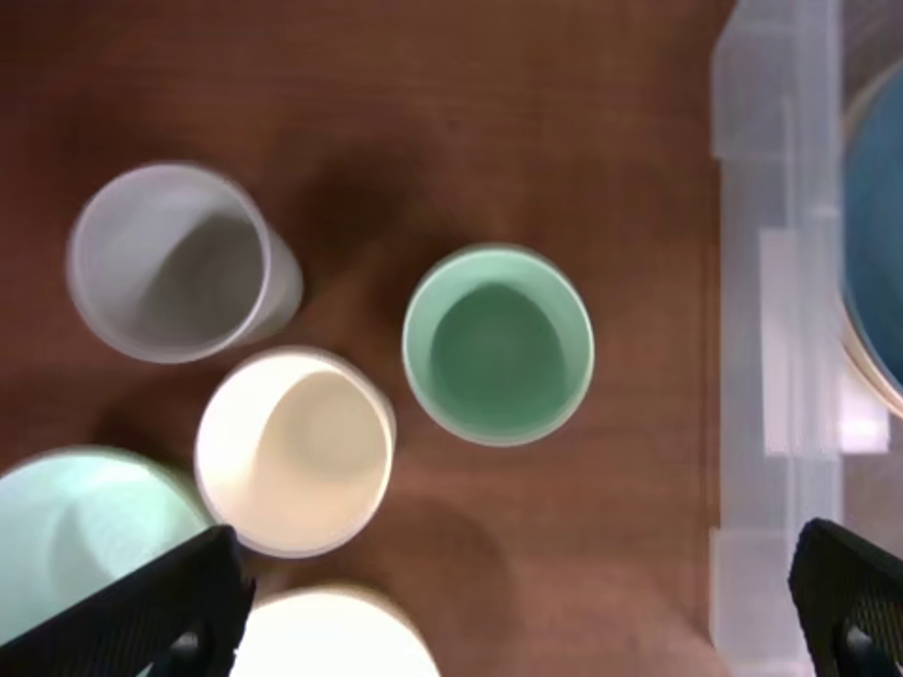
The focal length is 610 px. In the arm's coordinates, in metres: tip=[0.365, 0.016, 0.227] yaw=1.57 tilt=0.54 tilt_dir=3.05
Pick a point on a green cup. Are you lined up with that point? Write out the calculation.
Green cup: at (497, 326)
Spot straight below the gripper: (501, 438)
Gap right in the picture ≈ -0.003 m
Gap up in the picture ≈ 0.060 m
Picture right, in the arm's axes = (cos(yaw), sin(yaw)) = (cos(1.57), sin(1.57)) = (0.001, 1.000)
Picture up, in the arm's axes = (-sin(yaw), cos(yaw)) = (-1.000, 0.001)
Move = gap right × picture right + gap up × picture up = -0.003 × (0.001, 1.000) + 0.060 × (-1.000, 0.001) = (-0.060, -0.003) m
New position = tip + move = (0.365, 0.016) + (-0.060, -0.003) = (0.305, 0.013) m
Distance to move = √((-0.060)² + (-0.003)²) = 0.060 m
Lined up (within 0.02 m)? 0.060 ≥ 0.02, so no
